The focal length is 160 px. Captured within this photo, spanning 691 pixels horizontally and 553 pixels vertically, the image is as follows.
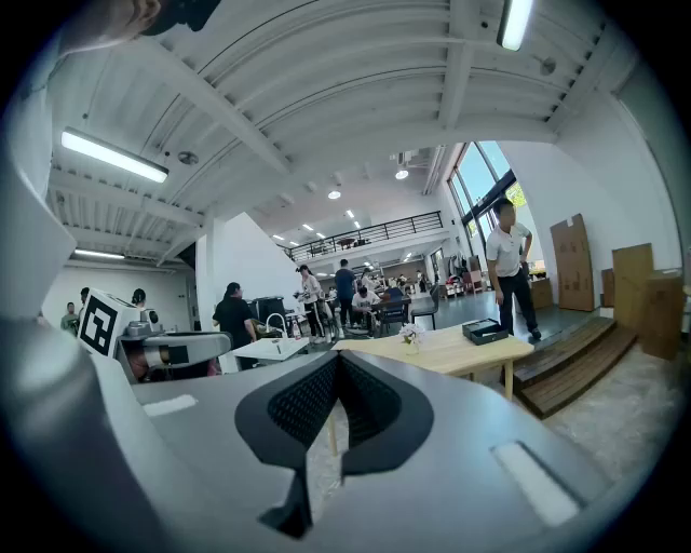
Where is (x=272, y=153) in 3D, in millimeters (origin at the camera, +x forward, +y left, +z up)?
(1380, 729, 1215)

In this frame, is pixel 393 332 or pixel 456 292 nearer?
pixel 393 332

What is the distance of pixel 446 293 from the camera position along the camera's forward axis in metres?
4.844

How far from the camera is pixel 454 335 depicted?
3.522 ft

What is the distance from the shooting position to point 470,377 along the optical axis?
3.893 ft

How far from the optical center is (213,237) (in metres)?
2.015

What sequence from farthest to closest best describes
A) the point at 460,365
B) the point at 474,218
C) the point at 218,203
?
the point at 474,218 > the point at 218,203 > the point at 460,365

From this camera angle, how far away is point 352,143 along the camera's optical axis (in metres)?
1.510

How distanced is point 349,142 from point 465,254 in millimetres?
5452

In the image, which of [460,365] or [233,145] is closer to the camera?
[460,365]

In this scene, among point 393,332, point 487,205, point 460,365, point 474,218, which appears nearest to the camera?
point 460,365

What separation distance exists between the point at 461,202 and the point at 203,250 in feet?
24.802

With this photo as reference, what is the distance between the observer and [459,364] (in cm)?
70.6

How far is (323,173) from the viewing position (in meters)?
1.714

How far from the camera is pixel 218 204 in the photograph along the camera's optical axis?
2.042m

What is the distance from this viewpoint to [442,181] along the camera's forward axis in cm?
528.5

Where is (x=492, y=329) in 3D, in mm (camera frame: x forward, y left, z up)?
(867, -1027, -395)

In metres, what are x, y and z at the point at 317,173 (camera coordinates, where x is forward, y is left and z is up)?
(1.705, 0.300, 1.144)

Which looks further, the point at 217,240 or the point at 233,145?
the point at 217,240

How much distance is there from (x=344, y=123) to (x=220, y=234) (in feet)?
7.439

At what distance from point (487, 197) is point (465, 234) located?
1.898 m

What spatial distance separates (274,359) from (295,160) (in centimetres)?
215.1

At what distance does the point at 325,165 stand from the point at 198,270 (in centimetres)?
288.3
